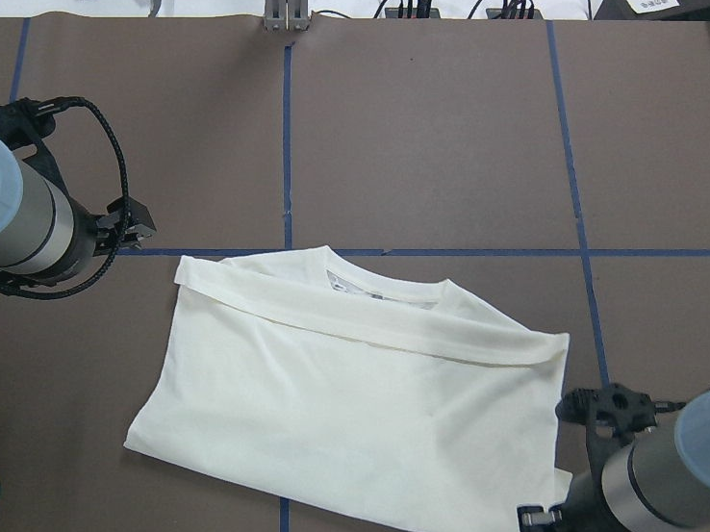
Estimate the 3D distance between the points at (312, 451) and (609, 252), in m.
0.48
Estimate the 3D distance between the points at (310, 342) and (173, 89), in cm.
44.5
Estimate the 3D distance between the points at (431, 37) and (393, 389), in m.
0.57
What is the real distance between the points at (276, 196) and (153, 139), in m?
0.20
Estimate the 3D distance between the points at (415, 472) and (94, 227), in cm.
44.8
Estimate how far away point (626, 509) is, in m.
0.52
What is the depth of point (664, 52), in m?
1.03
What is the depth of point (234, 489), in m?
0.79
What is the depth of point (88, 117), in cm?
98.0
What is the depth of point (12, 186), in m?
0.39
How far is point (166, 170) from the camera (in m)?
0.94
